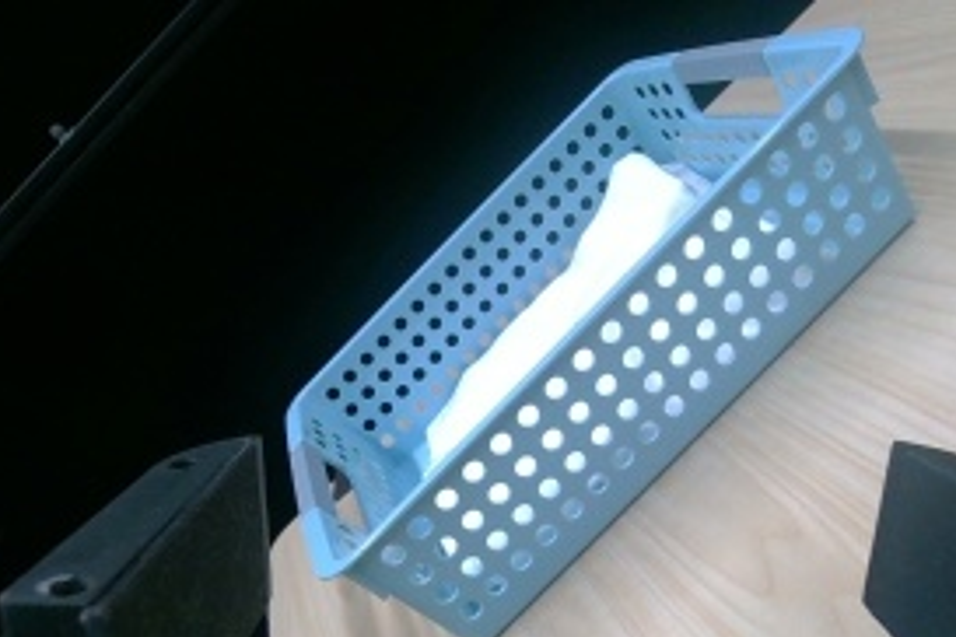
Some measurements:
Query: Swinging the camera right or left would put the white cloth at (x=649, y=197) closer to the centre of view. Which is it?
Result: right
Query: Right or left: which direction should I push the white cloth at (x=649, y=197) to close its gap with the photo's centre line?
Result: left
